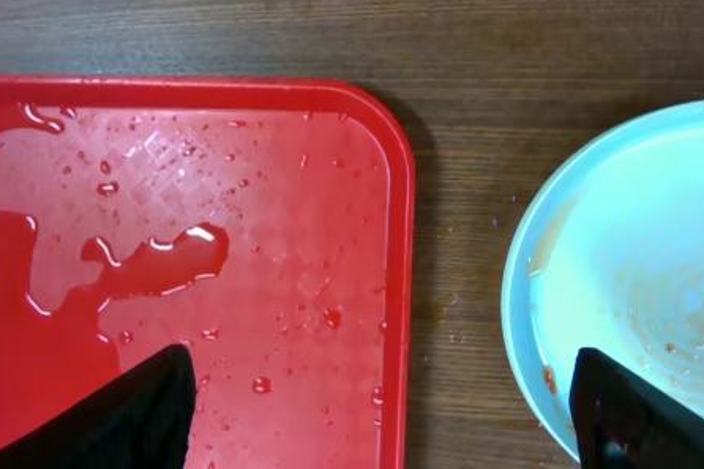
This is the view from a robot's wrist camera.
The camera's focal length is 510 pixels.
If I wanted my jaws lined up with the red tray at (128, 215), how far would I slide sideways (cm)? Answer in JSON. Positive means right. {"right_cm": -14.1}
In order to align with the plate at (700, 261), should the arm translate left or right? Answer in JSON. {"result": "right"}
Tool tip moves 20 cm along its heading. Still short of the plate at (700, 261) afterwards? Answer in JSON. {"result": false}
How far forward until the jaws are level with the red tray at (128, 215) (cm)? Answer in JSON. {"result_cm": 17.6}
